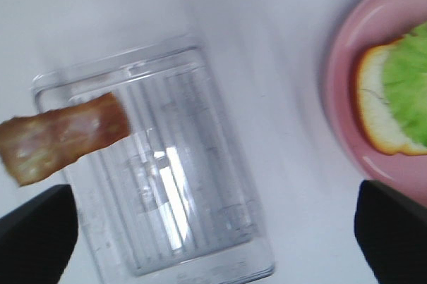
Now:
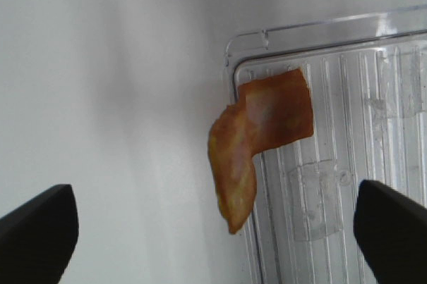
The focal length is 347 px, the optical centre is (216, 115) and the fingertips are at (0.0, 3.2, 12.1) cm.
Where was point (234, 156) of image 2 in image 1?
[22, 144]
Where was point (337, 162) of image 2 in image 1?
[155, 151]
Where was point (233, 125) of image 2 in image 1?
[23, 127]
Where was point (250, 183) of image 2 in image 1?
[46, 162]
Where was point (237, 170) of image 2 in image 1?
[26, 152]
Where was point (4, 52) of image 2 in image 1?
out of view
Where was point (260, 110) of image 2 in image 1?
[90, 123]
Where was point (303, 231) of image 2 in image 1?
[142, 204]
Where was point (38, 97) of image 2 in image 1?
out of view
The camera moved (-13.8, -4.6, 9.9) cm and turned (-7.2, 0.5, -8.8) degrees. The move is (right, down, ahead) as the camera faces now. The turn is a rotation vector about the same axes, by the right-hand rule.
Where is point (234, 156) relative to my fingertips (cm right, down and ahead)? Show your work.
In image 1: (22, 144)
Lens distortion: small
Corrected for the turn = (22, 144) rotated by (7.2, -0.5, 8.8) degrees = (19, 70)
Shift in x = 19 - 234 = -215 px
Pixels from centre = 19 - 216 = -197 px
Depth = (focal length * move right - pixels from centre * move ahead) / shift = (347 * (-13.8) - (-197) * 9.9) / (-215) = (-4788.6 - (-1950.3)) / (-215) = -2838.3 / (-215) = 13.2 cm
Right of the camera = (x - centre x) * depth / focal length = (234 - 216) * 13.2 / 347 = 0.7 cm
Down from the camera = (y - centre y) * depth / focal length = (156 - 115) * 13.2 / 347 = 1.6 cm
Offset = (right, down, depth) - fingertips = (0.7, 1.6, 13.2) - (0.0, 3.2, 12.1) = (0.7, -1.6, 1.1) cm
Would closing now pinch that exact spot? no
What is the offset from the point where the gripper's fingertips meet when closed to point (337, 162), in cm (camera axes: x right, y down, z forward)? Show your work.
In image 1: (155, 151)
Lens distortion: small
Corrected for the turn = (155, 151) rotated by (7.2, -0.5, 8.8) degrees = (151, 97)
Shift in x = 151 - 337 = -186 px
Pixels from centre = 151 - 216 = -65 px
Depth = (focal length * move right - pixels from centre * move ahead) / shift = (347 * (-13.8) - (-65) * 9.9) / (-186) = (-4788.6 - (-643.5)) / (-186) = -4145.1 / (-186) = 22.3 cm
Right of the camera = (x - centre x) * depth / focal length = (337 - 216) * 22.3 / 347 = 7.8 cm
Down from the camera = (y - centre y) * depth / focal length = (162 - 115) * 22.3 / 347 = 3.0 cm
Offset = (right, down, depth) - fingertips = (7.8, 3.0, 22.3) - (0.0, 3.2, 12.1) = (7.8, -0.2, 10.2) cm
Would closing now pinch that exact spot? no
